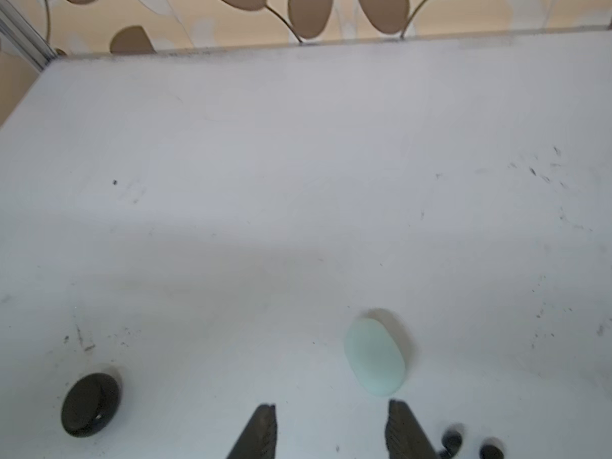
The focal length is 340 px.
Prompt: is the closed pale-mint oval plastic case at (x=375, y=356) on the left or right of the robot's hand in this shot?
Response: right

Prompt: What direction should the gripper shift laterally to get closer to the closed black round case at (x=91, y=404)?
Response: left

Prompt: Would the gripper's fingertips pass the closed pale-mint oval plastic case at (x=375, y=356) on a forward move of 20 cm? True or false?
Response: true

